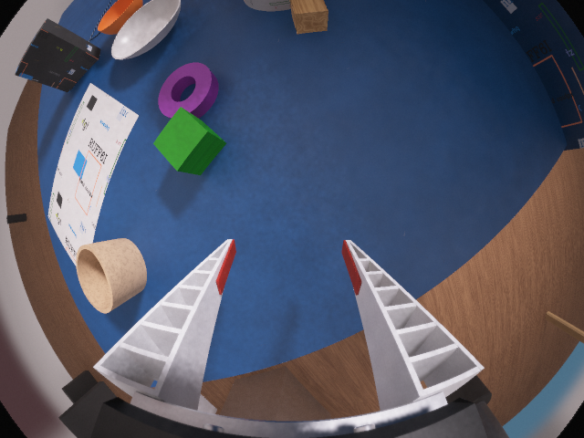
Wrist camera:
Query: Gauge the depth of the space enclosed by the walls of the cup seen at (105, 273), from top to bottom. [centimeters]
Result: 5.9 centimetres.
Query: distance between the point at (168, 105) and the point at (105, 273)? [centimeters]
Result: 18.8 centimetres.
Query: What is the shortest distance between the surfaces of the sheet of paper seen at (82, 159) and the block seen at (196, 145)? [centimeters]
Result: 9.3 centimetres.
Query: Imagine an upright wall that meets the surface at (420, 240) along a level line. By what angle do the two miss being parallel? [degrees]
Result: 90°.
